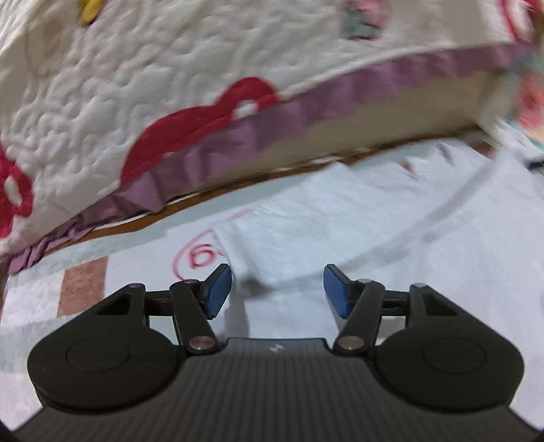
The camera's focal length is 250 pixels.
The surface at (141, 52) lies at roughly 17.7 cm from the camera.
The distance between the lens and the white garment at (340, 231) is 21.8 cm.
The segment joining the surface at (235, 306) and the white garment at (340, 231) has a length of 10.9 cm.
